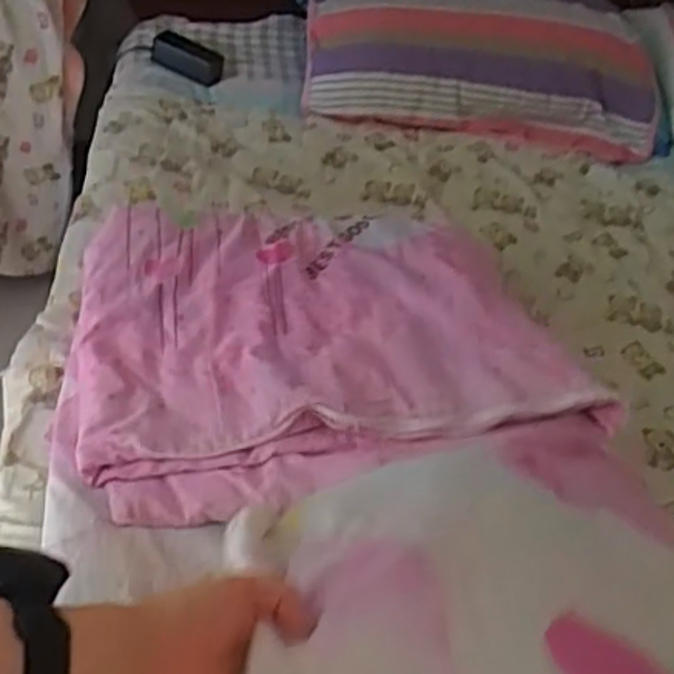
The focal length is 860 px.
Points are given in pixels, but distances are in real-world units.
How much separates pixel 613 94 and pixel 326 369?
3.377 ft

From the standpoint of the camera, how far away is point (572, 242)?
1.372m

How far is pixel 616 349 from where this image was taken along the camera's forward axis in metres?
1.158

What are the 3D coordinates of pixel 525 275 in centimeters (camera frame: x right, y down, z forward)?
(28.0, -9.2, 127.9)

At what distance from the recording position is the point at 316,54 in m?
1.630

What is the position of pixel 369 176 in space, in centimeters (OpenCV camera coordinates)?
(5.7, -28.1, 151.1)

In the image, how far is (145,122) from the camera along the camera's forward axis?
4.802ft

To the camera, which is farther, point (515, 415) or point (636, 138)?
point (636, 138)

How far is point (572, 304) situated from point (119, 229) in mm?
635

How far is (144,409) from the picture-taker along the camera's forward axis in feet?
2.894

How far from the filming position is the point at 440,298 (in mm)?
1034

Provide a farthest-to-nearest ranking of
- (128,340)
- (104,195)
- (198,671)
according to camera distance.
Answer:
(104,195), (128,340), (198,671)

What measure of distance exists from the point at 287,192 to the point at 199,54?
17.18 inches

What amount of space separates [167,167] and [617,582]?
3.380 ft

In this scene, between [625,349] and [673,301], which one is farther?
[673,301]

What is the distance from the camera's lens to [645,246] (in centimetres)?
139.4

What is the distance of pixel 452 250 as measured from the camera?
3.622 feet

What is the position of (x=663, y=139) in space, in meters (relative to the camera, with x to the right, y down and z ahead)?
(0.641, -0.387, 1.685)

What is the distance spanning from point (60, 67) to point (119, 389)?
887 mm

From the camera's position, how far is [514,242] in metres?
1.360

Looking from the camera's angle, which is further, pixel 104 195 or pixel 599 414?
pixel 104 195

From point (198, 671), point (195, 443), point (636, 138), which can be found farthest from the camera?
point (636, 138)

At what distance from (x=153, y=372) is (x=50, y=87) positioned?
2.875ft
